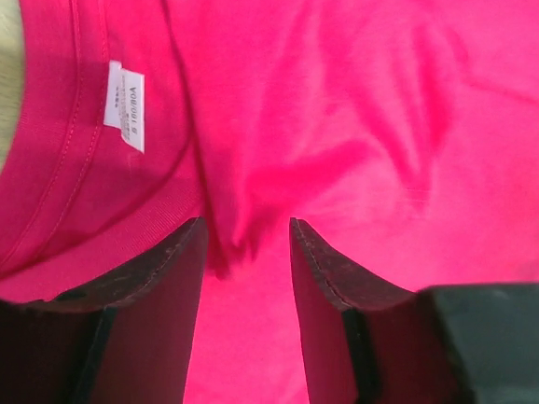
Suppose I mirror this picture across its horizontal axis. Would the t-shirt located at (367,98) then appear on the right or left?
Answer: right
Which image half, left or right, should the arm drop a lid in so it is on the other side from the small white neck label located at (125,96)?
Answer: right
